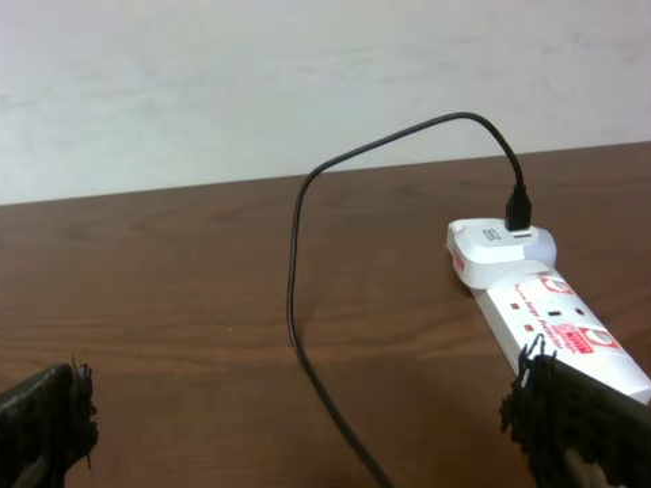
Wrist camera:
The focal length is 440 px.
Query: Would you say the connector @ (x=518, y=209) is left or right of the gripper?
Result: Right
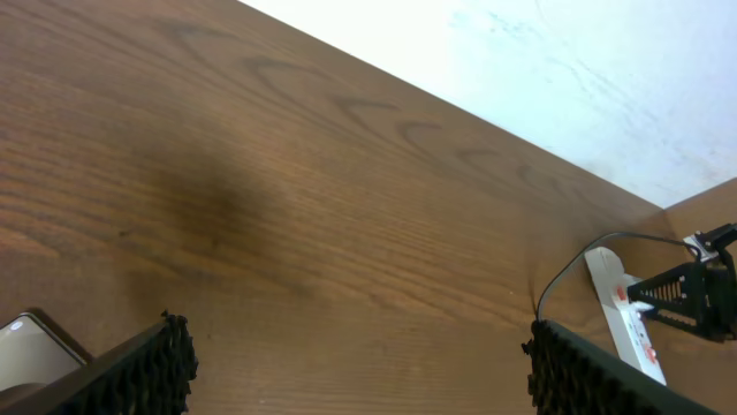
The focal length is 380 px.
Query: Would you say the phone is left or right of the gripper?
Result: Left
